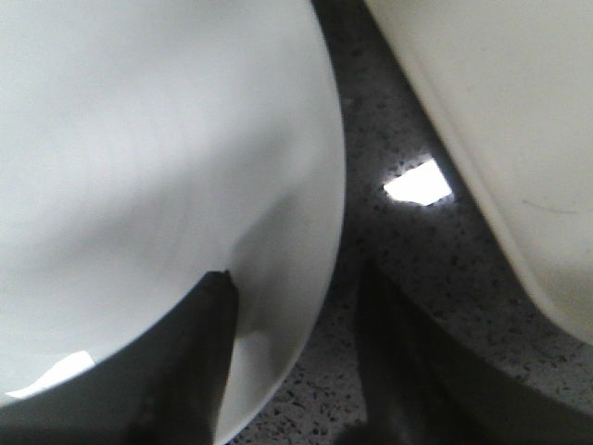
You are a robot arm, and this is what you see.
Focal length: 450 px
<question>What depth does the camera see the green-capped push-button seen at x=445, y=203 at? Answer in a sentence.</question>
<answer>I don't see a green-capped push-button.</answer>
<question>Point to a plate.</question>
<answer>x=140, y=158</answer>
